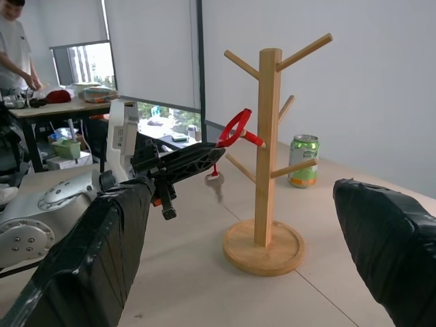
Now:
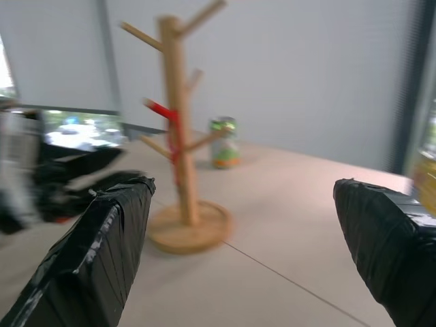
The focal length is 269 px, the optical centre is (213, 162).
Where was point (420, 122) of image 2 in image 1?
out of view
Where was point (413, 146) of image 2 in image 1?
out of view
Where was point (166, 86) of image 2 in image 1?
[260, 114]
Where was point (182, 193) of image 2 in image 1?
[260, 215]
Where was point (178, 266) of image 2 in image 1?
[248, 285]
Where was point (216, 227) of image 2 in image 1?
[289, 253]
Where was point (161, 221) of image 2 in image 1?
[236, 235]
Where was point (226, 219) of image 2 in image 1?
[299, 245]
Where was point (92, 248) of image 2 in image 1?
on the gripper
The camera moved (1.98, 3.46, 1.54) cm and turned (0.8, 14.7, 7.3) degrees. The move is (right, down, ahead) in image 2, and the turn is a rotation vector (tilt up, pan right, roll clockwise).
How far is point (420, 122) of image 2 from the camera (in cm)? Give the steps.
Match in image 1: out of view, so can't triangulate
Depth by eye ≈ 65.0 cm
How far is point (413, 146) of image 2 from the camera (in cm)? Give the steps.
Match in image 1: out of view, so can't triangulate
Depth by eye ≈ 66.9 cm
